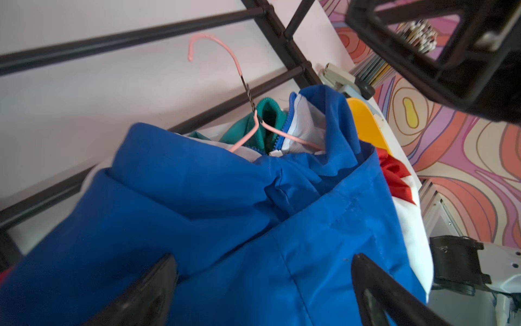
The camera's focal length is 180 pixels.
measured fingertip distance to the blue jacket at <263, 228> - 4.1 cm
